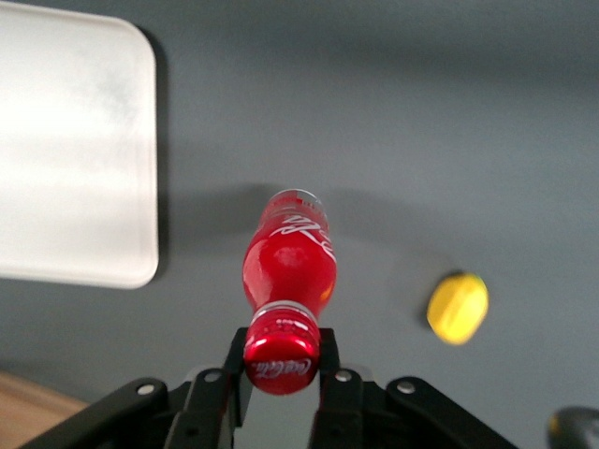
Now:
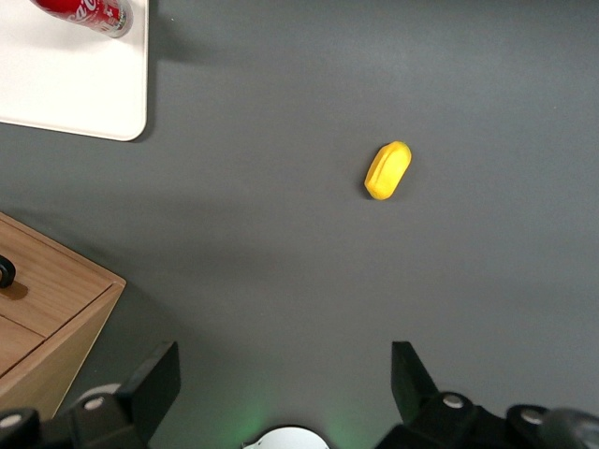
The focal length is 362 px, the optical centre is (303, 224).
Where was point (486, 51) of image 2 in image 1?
[578, 165]
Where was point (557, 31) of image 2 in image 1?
out of view
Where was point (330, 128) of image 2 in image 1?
[386, 258]
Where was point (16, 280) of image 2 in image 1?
out of view
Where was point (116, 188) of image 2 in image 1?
[123, 333]
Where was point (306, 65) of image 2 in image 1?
[358, 190]
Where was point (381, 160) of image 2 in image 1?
[452, 301]
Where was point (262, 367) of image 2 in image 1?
out of view
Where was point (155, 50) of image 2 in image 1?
[166, 180]
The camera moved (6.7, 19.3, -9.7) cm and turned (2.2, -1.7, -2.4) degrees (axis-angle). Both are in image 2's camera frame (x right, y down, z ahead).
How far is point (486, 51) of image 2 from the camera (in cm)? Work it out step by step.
In image 1: (578, 165)
Lens distortion: small
With the camera's turn undone = (578, 165) rotated by (-2.2, 1.7, 2.4) degrees = (596, 190)
Disparity in y = 190 - 51 = 139 px
Pixels from centre = 190 - 224 = -34 px
Depth = (focal length * move down - pixels from centre * move ahead) / disparity = (362 * 19.3 - (-34) * (-9.7)) / 139 = (6986.6 - 329.8) / 139 = 6656.8 / 139 = 47.9 cm
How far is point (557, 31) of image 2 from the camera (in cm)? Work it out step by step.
In image 1: out of view, so can't triangulate
Estimated depth: about 46.4 cm
